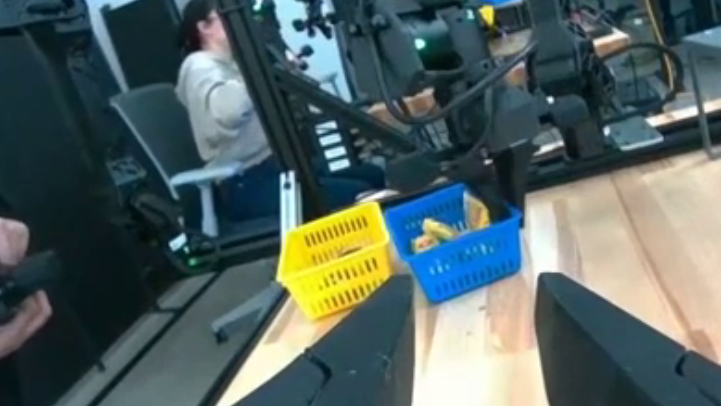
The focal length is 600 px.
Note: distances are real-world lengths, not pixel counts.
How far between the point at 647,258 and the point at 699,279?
5.8 centimetres

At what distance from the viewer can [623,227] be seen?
1.824ft

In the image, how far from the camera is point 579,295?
9.1 cm

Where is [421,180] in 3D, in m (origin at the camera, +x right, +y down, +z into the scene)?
(0.053, -0.019, 0.509)

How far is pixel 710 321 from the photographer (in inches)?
15.06

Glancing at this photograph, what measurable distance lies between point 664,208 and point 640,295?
15.6cm

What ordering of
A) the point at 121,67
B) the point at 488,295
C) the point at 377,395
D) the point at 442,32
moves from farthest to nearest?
the point at 121,67, the point at 488,295, the point at 442,32, the point at 377,395

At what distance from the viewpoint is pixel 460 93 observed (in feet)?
1.651

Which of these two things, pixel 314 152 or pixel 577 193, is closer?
pixel 577 193

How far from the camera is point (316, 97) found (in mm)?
745

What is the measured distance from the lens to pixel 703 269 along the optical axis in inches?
17.37

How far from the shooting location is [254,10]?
2.400ft

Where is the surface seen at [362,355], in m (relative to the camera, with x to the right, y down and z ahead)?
(0.000, 0.018, 0.074)

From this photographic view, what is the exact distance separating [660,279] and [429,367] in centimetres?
19.5

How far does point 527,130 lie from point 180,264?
0.579 metres

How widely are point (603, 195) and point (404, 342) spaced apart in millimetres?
617

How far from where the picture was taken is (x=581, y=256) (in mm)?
531

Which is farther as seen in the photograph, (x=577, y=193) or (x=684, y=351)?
(x=577, y=193)

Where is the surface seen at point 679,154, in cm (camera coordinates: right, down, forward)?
(37.5, -5.7, 66.9)

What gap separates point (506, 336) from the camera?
18.10 inches

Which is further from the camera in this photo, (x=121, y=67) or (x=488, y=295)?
(x=121, y=67)

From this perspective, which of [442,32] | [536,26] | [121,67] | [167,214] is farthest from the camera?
[121,67]

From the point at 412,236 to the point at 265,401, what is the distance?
1.826 ft
